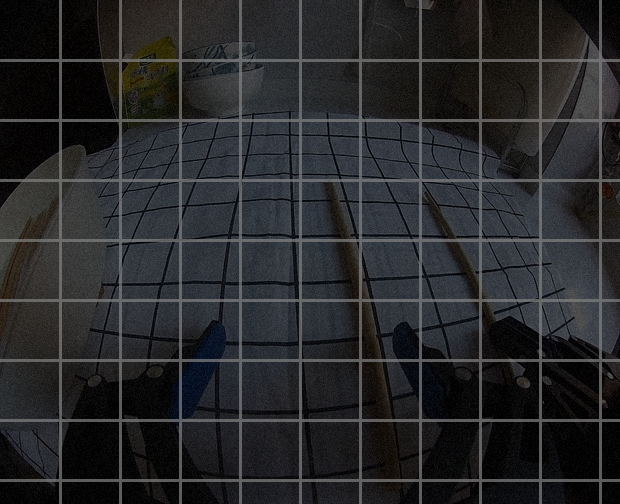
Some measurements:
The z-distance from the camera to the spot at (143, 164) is 8.8 inches.
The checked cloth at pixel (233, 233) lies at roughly 6.6 inches from the camera.
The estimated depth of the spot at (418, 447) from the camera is 3.6 inches.
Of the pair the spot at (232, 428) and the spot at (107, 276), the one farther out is the spot at (107, 276).
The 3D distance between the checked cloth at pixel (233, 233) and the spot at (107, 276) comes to 4.5 inches.
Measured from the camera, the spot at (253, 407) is 4.1 inches away.
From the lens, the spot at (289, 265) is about 6.2 inches away.
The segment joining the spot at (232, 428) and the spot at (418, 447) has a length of 4.0 inches.
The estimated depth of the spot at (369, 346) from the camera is 5.0 inches.
